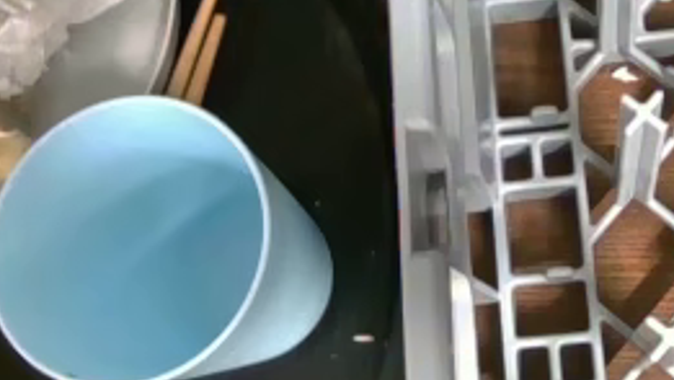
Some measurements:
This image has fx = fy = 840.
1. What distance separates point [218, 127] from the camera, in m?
0.232 m
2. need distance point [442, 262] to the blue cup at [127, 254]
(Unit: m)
0.126 m
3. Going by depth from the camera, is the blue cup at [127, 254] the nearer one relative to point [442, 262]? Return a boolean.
false
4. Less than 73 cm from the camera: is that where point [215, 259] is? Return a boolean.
true
